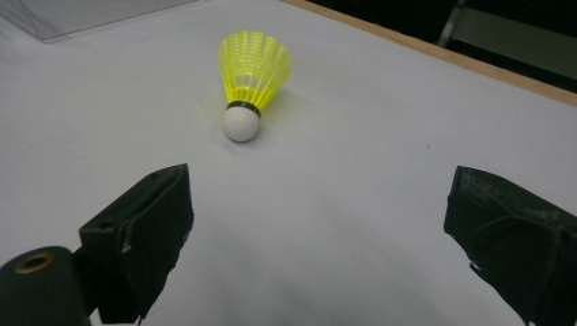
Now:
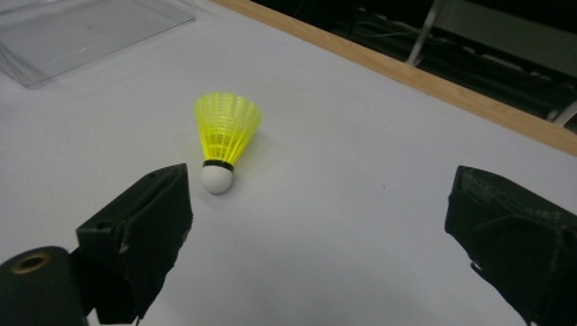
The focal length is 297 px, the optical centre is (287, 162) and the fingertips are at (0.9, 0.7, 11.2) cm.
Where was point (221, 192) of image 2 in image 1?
[245, 141]
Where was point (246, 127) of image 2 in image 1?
[276, 71]
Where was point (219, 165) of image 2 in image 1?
[245, 106]
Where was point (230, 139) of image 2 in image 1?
[258, 81]
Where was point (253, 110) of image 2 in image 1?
[284, 55]
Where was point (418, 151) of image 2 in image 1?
[459, 119]
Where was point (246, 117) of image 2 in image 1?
[276, 60]
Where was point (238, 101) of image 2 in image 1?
[268, 41]
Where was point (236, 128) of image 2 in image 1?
[264, 70]
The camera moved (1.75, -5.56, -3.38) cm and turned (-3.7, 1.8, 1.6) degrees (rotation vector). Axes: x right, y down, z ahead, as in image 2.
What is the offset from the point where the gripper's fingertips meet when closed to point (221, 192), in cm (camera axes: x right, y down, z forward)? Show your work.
Same point in image 1: (245, 141)
Lens distortion: small
Corrected for the turn = (245, 141) rotated by (3.7, -1.8, -1.6) degrees = (234, 123)
Disparity in y = 123 - 192 = -69 px
Pixels from centre = 123 - 162 = -39 px
Depth = (focal length · move down - pixels from centre · move ahead) / disparity = (297 · (-5.56) - (-39) · (-3.38)) / (-69) = (-1651.32 - 131.82) / (-69) = -1783.14 / (-69) = 25.8 cm
Right of the camera = (x - centre x) · depth / focal length = (221 - 287) · 25.8 / 297 = -5.7 cm
Down from the camera = (y - centre y) · depth / focal length = (192 - 162) · 25.8 / 297 = 2.6 cm
Offset = (right, down, depth) - fingertips = (-5.7, 2.6, 25.8) - (0.9, 0.7, 11.2) = (-6.6, 1.9, 14.6) cm
Between the fingers? no
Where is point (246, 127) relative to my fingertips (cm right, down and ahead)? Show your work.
Same point in image 1: (276, 71)
Lens distortion: small
Corrected for the turn = (276, 71) rotated by (3.7, -1.8, -1.6) degrees = (263, 50)
Disparity in y = 50 - 127 = -77 px
Pixels from centre = 50 - 162 = -112 px
Depth = (focal length · move down - pixels from centre · move ahead) / disparity = (297 · (-5.56) - (-112) · (-3.38)) / (-77) = (-1651.32 - 378.56) / (-77) = -2029.88 / (-77) = 26.4 cm
Right of the camera = (x - centre x) · depth / focal length = (246 - 287) · 26.4 / 297 = -3.6 cm
Down from the camera = (y - centre y) · depth / focal length = (127 - 162) · 26.4 / 297 = -3.1 cm
Offset = (right, down, depth) - fingertips = (-3.6, -3.1, 26.4) - (0.9, 0.7, 11.2) = (-4.5, -3.8, 15.2) cm
Between the fingers? no
